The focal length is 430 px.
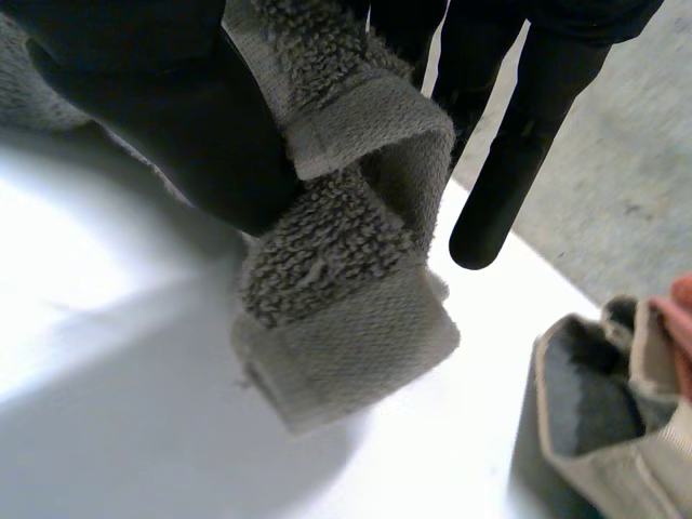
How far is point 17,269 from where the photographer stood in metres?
0.128

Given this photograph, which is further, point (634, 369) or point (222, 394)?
point (634, 369)

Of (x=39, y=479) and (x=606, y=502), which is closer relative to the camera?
(x=39, y=479)

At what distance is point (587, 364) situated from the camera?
25.2 centimetres

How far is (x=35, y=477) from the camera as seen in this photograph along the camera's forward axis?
0.321ft

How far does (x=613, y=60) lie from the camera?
0.451 metres

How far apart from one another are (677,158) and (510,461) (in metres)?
0.422

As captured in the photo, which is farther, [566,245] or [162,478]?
[566,245]

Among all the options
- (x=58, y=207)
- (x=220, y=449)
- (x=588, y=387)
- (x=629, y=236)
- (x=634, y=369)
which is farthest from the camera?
(x=629, y=236)

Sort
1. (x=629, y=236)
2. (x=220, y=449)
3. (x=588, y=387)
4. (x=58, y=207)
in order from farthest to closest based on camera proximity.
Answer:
(x=629, y=236) > (x=588, y=387) > (x=58, y=207) > (x=220, y=449)

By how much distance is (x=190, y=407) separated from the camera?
12.8 cm

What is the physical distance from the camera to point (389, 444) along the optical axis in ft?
0.531

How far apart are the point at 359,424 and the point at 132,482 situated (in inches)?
3.20

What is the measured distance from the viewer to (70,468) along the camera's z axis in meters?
0.102

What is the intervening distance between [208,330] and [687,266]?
1.740 ft

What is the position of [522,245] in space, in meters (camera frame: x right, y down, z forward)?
(0.218, -0.012, 0.514)

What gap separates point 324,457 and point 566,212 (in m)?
0.472

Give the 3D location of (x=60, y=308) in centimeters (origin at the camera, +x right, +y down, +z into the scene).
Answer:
(-8.5, 1.6, 12.7)

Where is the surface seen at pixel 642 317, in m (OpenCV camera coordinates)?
(0.163, 0.033, 0.229)

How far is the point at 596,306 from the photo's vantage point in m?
0.515

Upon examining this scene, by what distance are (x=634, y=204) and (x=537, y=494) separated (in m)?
0.407

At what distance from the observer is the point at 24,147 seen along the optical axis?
16.2 centimetres

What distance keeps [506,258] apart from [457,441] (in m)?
0.282
